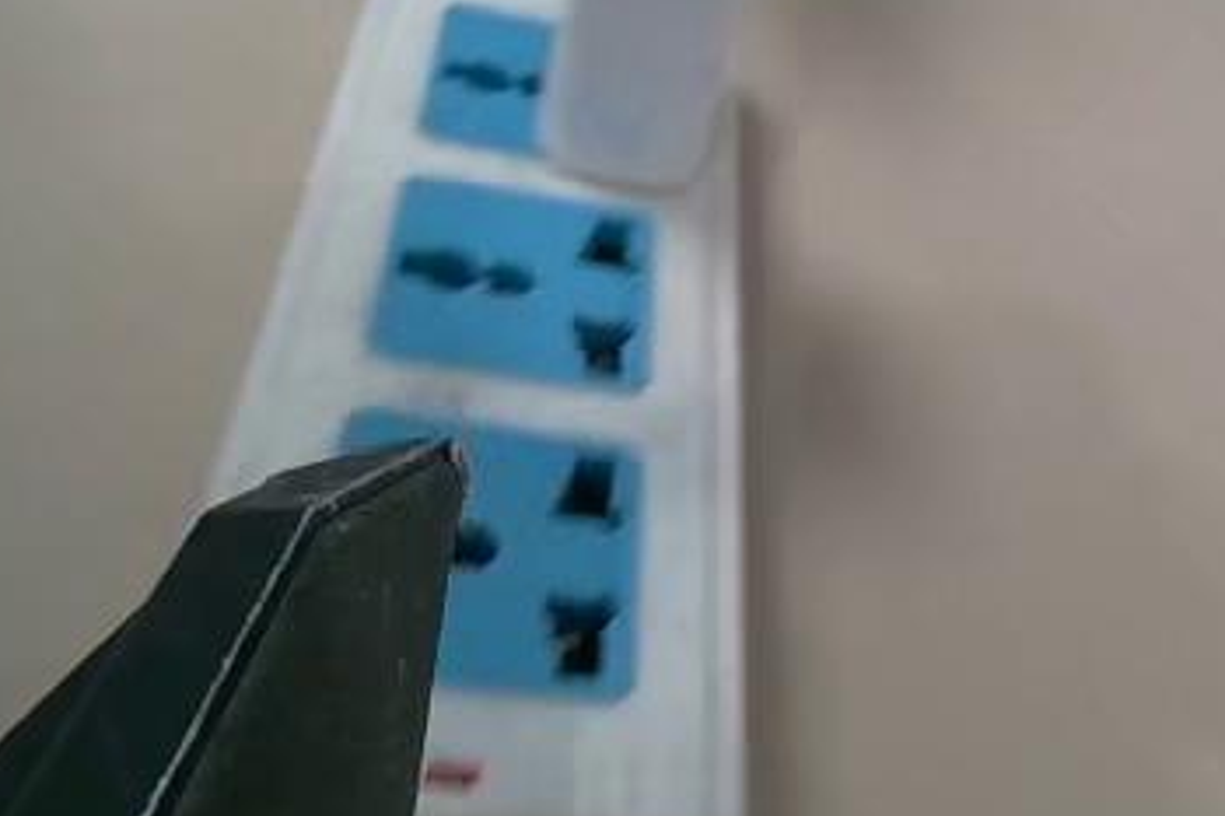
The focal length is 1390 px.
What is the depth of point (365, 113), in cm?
20.3
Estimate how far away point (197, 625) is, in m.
0.07
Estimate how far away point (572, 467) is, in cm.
17.2
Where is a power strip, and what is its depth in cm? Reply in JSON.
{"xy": [491, 299], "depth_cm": 18.5}
